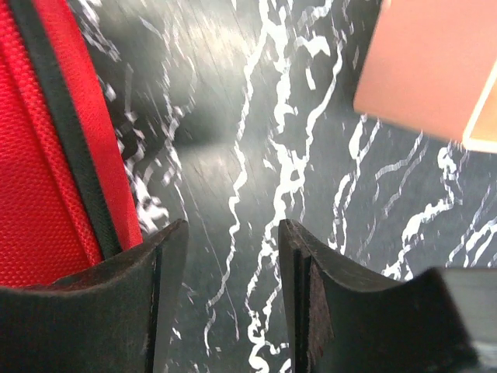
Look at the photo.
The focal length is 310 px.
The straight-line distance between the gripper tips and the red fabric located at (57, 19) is 4.8 in.
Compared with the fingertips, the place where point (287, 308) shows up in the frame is lower.
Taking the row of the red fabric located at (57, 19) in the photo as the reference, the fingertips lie below it.
